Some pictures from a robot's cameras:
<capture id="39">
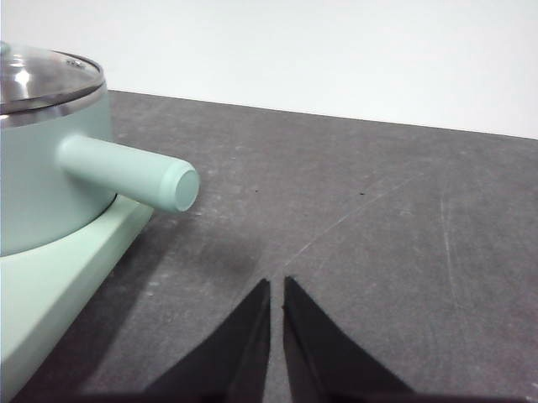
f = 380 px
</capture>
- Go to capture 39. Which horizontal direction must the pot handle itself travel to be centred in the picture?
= right
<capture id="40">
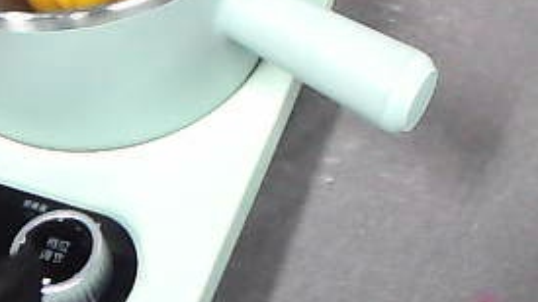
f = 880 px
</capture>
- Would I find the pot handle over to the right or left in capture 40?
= right
